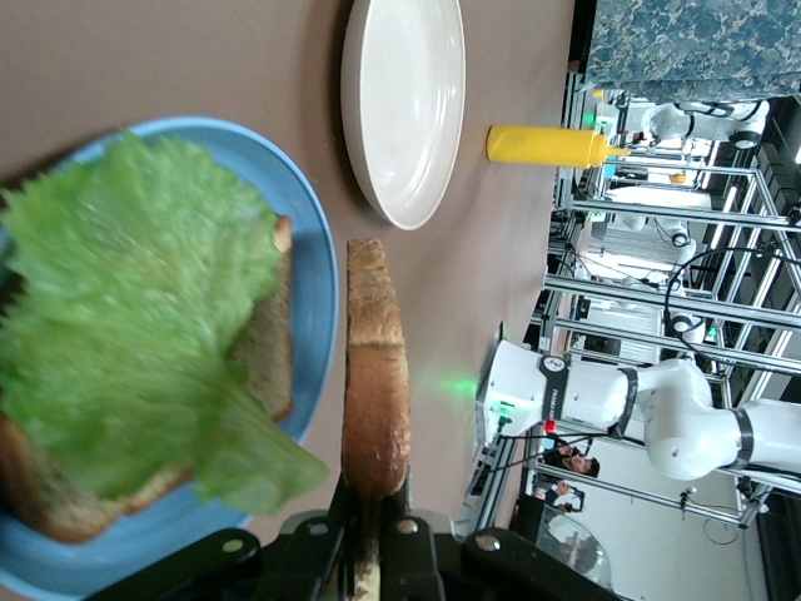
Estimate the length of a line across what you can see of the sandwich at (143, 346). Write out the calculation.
True span ~ 14.4 cm
Edge pixels: (116, 143), (164, 494)
Span in the image = sqrt((164 - 116)**2 + (494 - 143)**2) = 354 px
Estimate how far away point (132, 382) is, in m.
0.161
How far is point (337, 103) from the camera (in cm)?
31.5
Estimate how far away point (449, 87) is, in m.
0.436
